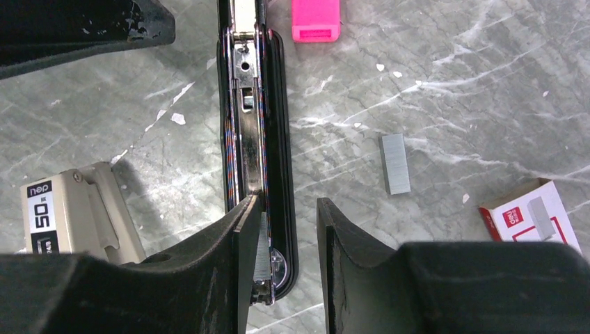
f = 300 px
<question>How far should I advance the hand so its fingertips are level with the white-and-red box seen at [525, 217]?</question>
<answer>6 millimetres</answer>
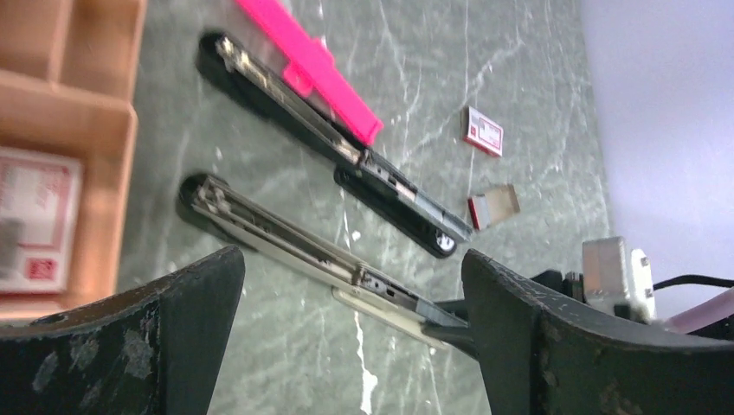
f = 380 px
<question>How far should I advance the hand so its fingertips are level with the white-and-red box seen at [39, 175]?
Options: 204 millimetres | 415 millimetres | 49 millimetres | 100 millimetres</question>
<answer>49 millimetres</answer>
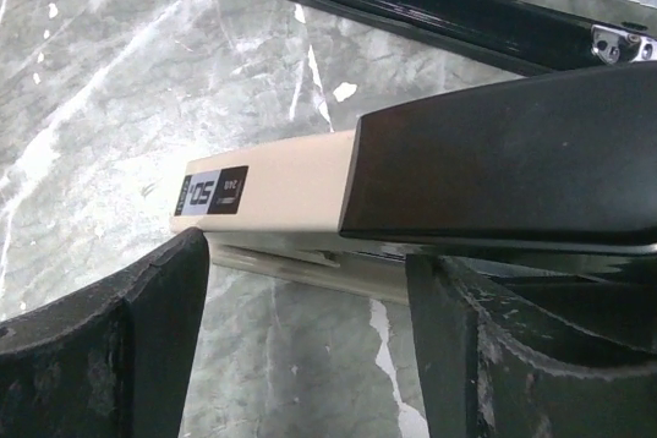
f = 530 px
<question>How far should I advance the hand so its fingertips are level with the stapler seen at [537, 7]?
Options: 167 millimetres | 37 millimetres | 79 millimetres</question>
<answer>79 millimetres</answer>
